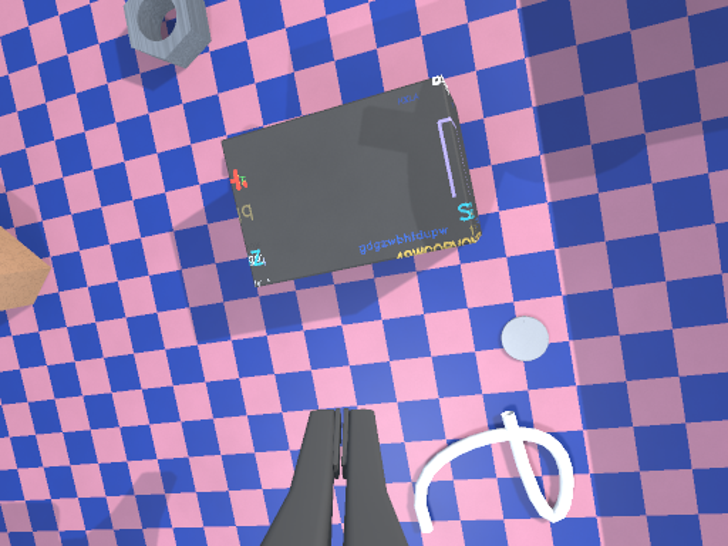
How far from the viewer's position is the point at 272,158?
0.222m

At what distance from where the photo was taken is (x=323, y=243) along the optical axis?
22.0 centimetres

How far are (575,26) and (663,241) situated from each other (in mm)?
111

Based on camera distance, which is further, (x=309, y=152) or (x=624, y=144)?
(x=624, y=144)

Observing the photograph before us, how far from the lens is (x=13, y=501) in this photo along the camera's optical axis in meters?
0.378

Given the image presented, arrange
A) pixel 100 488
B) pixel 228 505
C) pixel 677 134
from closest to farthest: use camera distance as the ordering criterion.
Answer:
pixel 677 134 → pixel 228 505 → pixel 100 488

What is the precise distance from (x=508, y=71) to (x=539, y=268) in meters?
0.099

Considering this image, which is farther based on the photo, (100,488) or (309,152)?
(100,488)

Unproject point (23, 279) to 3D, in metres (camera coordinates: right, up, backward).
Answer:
(-0.214, -0.004, -0.327)

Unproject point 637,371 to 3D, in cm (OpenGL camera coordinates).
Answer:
(13.7, -4.9, -26.0)

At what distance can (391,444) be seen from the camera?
298 mm

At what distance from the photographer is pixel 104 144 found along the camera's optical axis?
322 millimetres

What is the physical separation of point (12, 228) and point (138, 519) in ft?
0.701

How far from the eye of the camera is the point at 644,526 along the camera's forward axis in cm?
26.8

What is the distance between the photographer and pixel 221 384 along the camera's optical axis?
32.2 centimetres

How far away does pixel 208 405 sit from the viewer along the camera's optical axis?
326 millimetres

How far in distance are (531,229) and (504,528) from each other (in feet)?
0.540

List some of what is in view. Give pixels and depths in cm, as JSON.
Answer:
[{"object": "box", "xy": [354, 185], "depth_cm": 21.4}, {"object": "nut", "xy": [181, 40], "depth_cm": 27.9}, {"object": "coin", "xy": [525, 339], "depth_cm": 27.0}]
